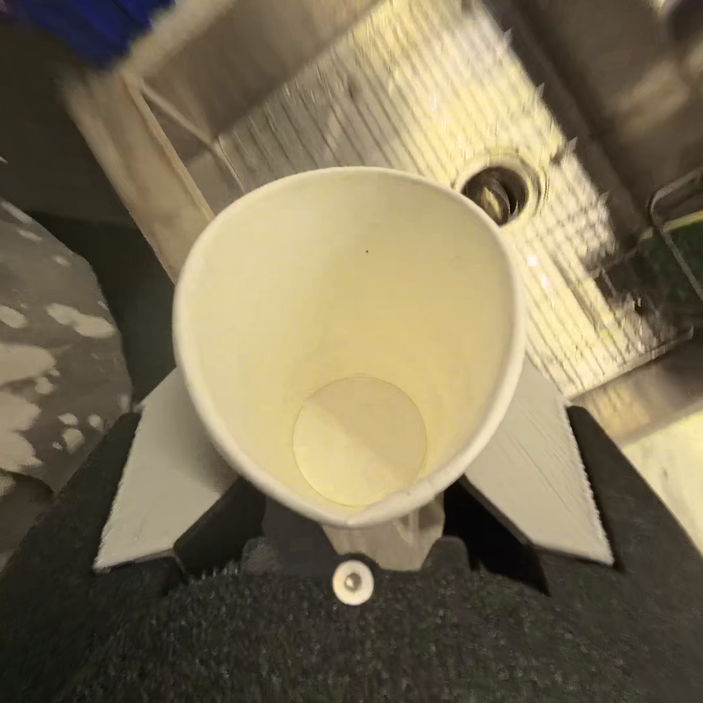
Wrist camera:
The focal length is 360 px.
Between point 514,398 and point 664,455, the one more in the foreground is point 514,398.
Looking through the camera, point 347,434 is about 6.5 inches away.
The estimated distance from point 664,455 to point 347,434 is 12.9 inches.
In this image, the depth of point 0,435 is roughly 9.5 inches.
